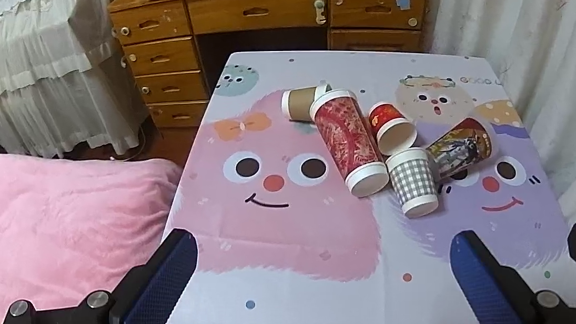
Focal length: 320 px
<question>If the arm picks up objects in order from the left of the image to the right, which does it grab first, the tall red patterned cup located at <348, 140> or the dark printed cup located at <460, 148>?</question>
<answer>the tall red patterned cup</answer>
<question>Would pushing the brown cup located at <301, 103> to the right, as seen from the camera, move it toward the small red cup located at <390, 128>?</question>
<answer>yes</answer>
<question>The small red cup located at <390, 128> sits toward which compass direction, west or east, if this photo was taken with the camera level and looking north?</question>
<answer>east</answer>
